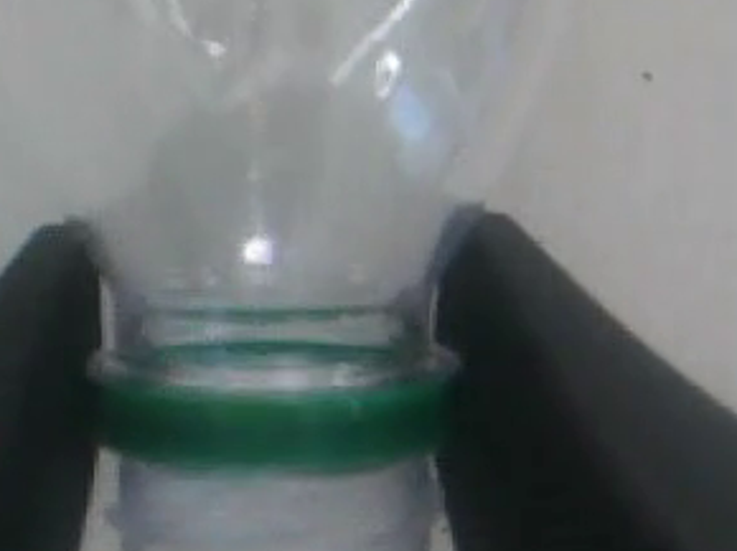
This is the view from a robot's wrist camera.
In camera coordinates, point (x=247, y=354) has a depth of 11.0 cm.
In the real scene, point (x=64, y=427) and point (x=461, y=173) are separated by 5.7 cm, point to point.
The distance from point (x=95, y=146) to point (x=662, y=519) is 8.2 cm.
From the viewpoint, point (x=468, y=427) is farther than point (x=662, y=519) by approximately 3.9 cm.
